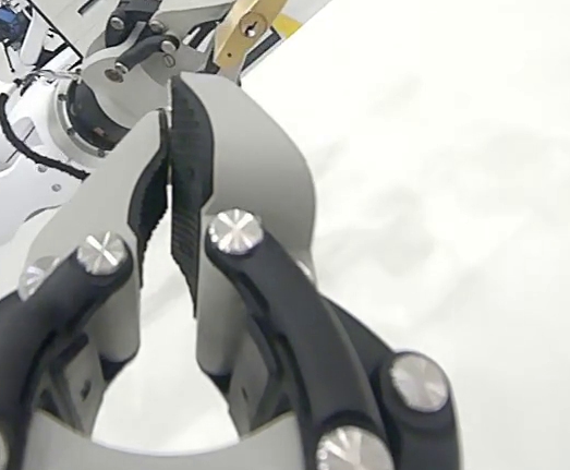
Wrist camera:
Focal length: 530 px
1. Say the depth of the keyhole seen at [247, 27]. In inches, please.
9 in
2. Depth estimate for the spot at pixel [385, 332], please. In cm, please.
34 cm
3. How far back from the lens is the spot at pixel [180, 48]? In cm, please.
26 cm
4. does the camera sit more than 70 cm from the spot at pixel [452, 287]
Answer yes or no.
no
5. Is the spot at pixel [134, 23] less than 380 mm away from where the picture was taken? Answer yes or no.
yes
